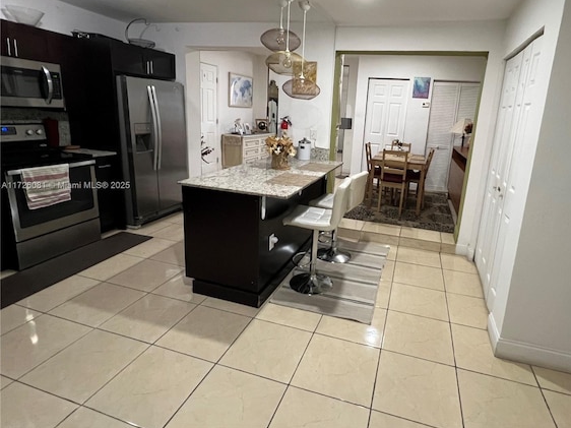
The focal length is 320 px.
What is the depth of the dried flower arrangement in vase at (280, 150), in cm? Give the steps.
Edges: (282, 134), (282, 169)
Real size ≈ 33.2 cm
Size in the image = 169 - 134 = 35 px
Distance = focal length · real size / size in the image = 320 · 33.2 / 35 = 303.5 cm
